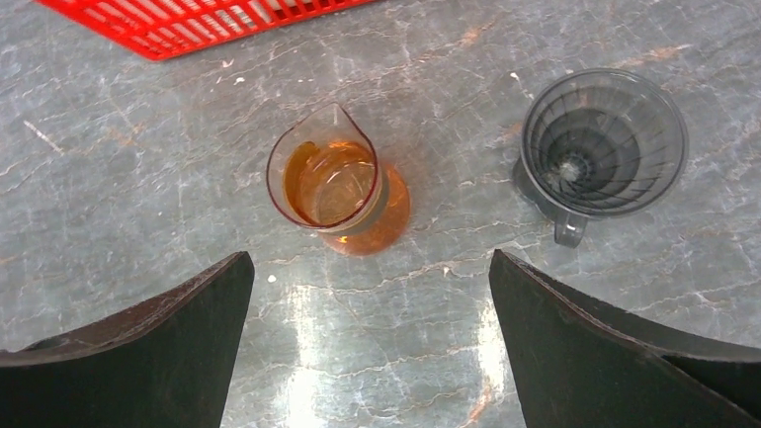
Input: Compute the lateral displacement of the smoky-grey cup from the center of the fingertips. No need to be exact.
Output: Right by 181 mm
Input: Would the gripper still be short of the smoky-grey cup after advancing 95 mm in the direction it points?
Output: Yes
